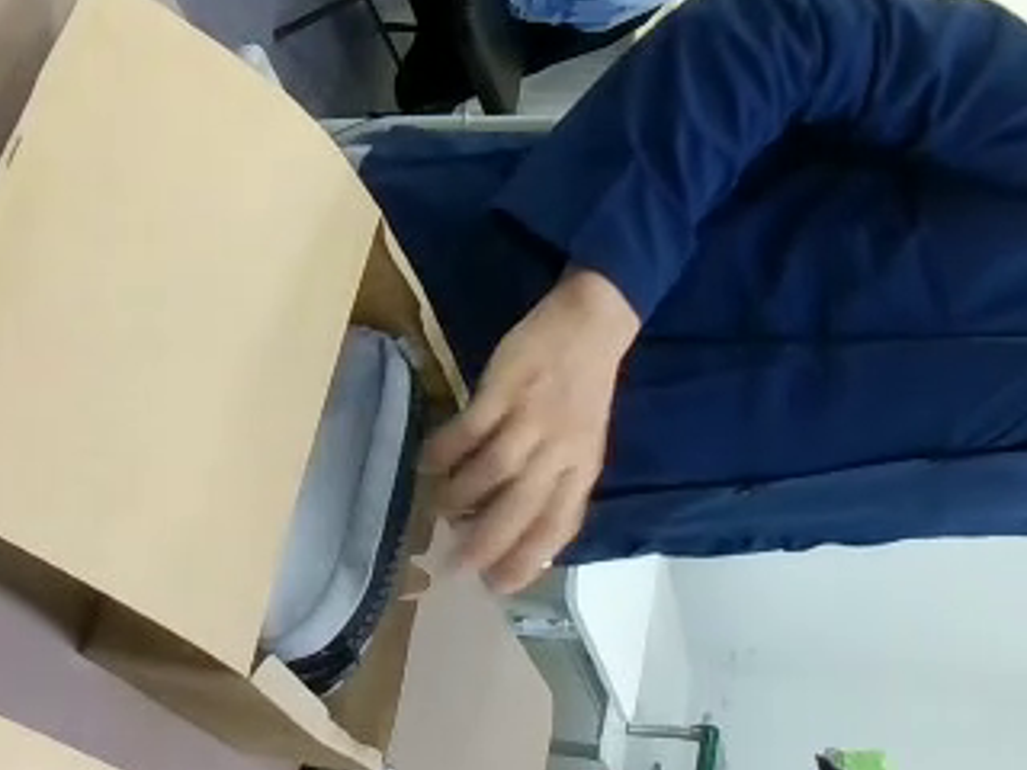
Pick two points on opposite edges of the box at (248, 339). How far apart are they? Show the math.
Actual size ≈ 25.4 cm
Opposite edges: (95, 656), (339, 154)
Apparent size = √((339 - 95)² + (656 - 154)²) = 558 px
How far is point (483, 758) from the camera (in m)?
1.072
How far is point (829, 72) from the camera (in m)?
0.621
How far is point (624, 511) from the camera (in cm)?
82.4
